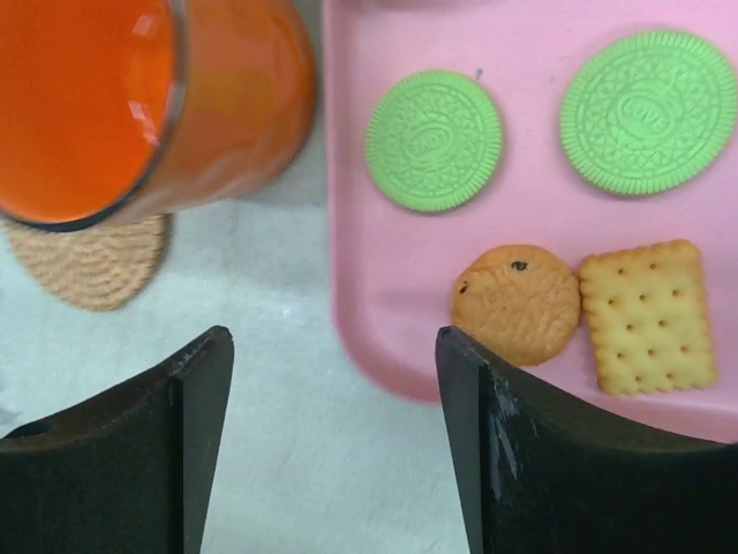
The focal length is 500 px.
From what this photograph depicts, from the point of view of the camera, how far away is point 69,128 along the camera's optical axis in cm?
15.8

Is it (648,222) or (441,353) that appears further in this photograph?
(648,222)

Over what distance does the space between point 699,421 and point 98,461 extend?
0.18 m

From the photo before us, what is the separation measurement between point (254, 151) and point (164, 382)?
83 mm

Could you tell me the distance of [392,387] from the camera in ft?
0.64

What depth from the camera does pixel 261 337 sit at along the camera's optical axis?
8.31 inches

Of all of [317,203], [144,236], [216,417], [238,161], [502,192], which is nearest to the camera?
[216,417]

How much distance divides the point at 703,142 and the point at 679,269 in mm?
36

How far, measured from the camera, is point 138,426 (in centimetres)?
7.7

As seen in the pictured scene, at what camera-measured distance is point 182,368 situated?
0.10m

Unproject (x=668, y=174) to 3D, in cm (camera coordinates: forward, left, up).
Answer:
(14.9, -8.6, 2.9)

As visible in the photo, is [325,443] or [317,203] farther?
[325,443]

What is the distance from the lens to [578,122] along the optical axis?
0.15m

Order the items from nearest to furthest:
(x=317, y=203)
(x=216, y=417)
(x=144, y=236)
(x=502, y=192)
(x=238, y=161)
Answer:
(x=216, y=417), (x=238, y=161), (x=502, y=192), (x=317, y=203), (x=144, y=236)

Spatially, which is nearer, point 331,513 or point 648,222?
point 648,222

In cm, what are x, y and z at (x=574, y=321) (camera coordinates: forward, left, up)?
(16.6, -6.6, -1.4)

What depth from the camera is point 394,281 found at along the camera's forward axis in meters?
0.19

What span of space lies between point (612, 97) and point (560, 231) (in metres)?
0.04

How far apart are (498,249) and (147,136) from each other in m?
0.14

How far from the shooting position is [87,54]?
0.540 ft

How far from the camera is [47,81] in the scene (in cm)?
15.2

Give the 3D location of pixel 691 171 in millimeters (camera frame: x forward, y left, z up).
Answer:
(147, -91, 30)

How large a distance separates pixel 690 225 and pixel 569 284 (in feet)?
0.12
